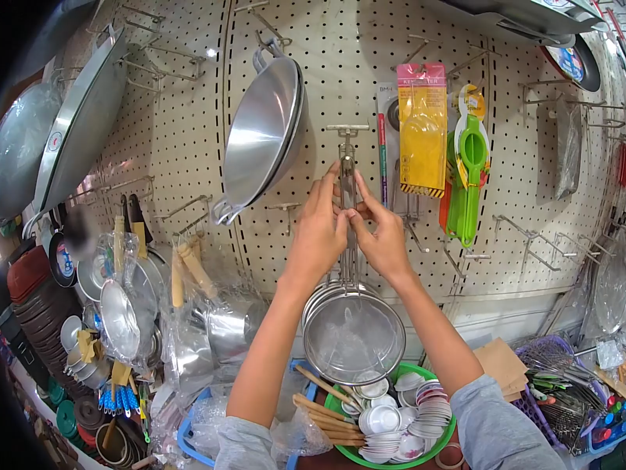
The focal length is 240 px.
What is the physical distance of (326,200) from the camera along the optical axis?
0.984 ft

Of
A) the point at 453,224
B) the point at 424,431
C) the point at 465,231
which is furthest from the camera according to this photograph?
the point at 424,431

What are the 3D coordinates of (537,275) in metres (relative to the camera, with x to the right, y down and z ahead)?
(0.607, 0.114, 0.435)

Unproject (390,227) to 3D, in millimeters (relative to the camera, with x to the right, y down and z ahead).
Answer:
(106, -11, 318)

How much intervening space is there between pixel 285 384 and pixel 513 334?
0.807 metres

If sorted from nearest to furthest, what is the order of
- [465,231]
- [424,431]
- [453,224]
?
[465,231] → [453,224] → [424,431]

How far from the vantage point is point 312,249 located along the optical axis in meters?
0.291

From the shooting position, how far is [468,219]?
11.53 inches

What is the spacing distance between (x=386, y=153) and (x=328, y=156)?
0.106m

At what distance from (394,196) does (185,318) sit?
1.578 ft

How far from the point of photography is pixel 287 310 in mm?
280

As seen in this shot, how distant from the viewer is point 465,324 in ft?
1.928

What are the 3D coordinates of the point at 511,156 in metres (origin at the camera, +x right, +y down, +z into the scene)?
(0.398, -0.165, 0.346)

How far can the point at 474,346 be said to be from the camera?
0.627 metres

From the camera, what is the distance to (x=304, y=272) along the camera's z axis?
0.285 meters

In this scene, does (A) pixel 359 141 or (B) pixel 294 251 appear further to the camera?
(A) pixel 359 141

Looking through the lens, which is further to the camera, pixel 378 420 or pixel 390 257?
pixel 378 420

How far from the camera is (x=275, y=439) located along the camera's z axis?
379mm

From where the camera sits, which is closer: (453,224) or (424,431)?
(453,224)

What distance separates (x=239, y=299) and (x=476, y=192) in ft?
1.516

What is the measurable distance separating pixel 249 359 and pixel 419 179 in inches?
12.81

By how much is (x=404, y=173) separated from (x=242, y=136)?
280mm

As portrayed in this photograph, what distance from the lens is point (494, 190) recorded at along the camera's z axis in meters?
0.386
